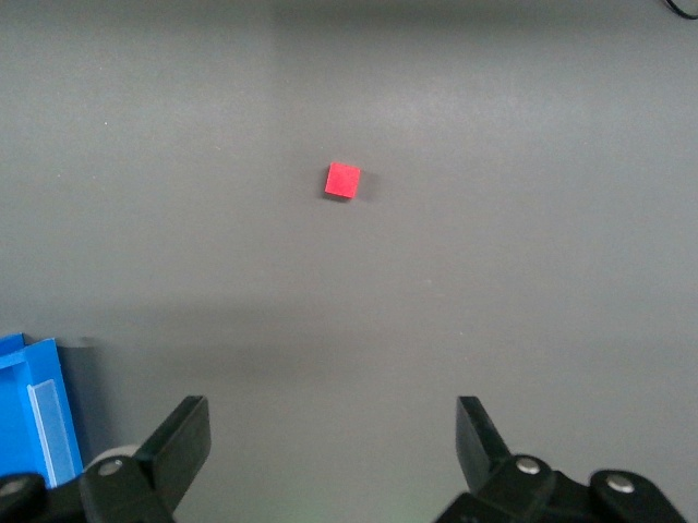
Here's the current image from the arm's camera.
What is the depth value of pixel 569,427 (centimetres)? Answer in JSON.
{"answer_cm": 59.5}

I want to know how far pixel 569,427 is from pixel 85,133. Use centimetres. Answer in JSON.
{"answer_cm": 75.7}

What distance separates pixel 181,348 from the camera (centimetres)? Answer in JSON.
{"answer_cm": 57.2}

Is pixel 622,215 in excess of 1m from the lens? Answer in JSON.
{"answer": false}

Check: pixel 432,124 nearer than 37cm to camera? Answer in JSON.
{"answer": false}

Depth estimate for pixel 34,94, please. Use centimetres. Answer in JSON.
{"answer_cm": 51.2}

